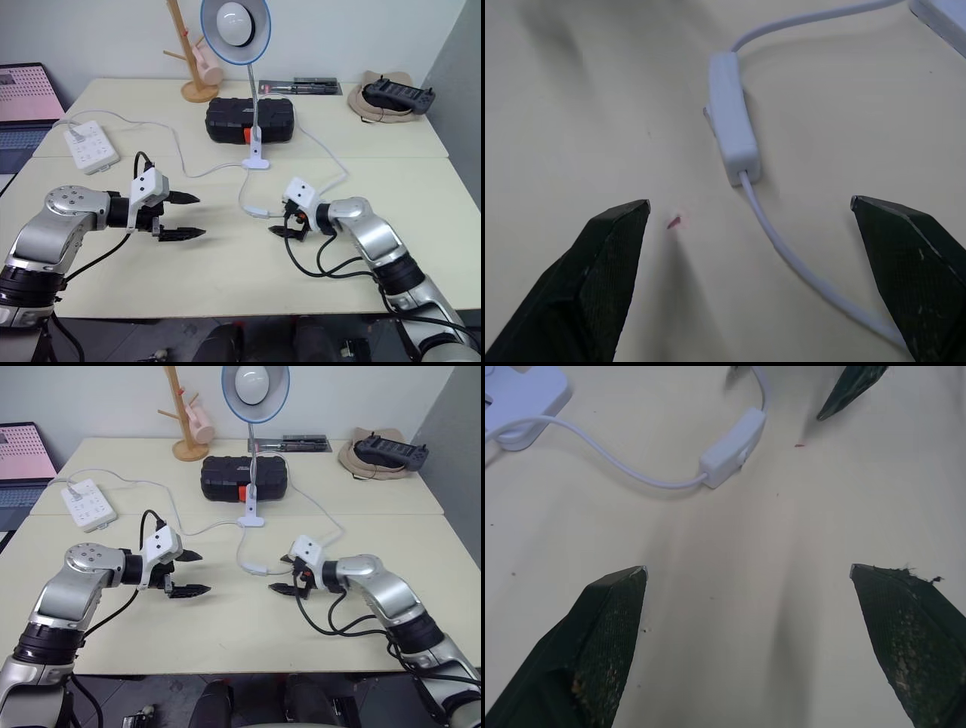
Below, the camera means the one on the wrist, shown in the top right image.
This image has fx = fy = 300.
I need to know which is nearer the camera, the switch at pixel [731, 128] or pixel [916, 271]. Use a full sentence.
Comparing the switch at pixel [731, 128] and pixel [916, 271], the smaller distance from the camera belongs to pixel [916, 271].
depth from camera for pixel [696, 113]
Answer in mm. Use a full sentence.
Seen from the camera, pixel [696, 113] lies at a depth of 151 mm.
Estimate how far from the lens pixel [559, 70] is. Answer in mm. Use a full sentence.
Seen from the camera, pixel [559, 70] lies at a depth of 170 mm.
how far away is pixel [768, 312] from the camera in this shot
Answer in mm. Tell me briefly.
Pixel [768, 312] appears at a camera distance of 105 mm.
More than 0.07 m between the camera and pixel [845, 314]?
yes
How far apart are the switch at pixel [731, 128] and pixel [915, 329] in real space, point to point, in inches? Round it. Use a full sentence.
From the switch at pixel [731, 128] to pixel [915, 329] it is 3 in.
